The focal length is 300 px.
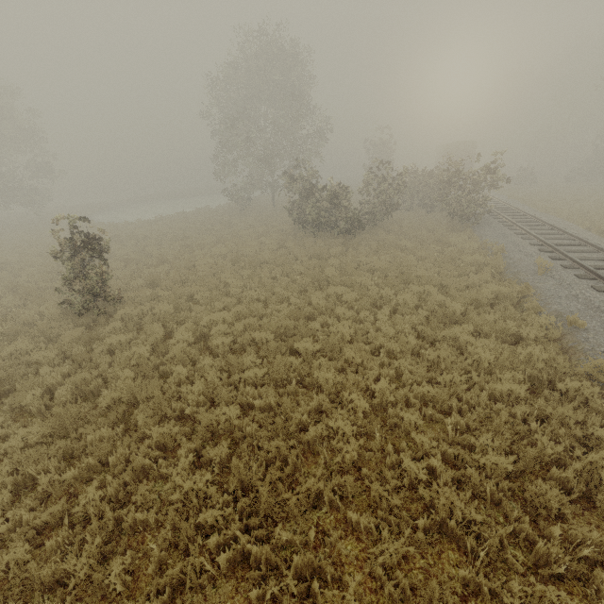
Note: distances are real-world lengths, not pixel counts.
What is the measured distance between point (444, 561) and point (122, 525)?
445 centimetres

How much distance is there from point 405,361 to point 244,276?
8.52 metres

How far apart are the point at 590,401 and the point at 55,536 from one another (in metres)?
8.94

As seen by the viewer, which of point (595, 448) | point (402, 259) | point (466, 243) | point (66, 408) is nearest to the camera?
point (595, 448)

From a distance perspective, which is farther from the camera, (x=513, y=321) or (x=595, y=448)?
(x=513, y=321)

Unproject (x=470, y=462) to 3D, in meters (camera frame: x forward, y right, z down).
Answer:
(4.83, 2.69, 2.57)

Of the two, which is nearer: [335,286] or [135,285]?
[335,286]

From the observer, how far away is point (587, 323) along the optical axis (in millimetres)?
7781

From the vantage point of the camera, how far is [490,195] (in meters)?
27.1

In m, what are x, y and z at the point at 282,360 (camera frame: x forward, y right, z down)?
(7.16, -0.46, 1.38)

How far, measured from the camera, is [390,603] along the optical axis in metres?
3.59

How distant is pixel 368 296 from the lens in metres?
10.9

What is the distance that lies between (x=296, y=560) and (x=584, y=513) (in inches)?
163

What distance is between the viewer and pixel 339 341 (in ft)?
26.8

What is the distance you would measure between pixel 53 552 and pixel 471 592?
5.29 metres

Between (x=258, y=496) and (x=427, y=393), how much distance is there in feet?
12.6

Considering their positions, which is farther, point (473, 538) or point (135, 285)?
point (135, 285)

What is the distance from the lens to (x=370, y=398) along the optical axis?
6.23m

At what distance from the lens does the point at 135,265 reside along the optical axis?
16.5m

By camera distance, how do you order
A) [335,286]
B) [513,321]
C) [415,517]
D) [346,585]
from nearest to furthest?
[346,585], [415,517], [513,321], [335,286]

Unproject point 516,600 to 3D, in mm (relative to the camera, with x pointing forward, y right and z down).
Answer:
(3369, 2395, 3332)
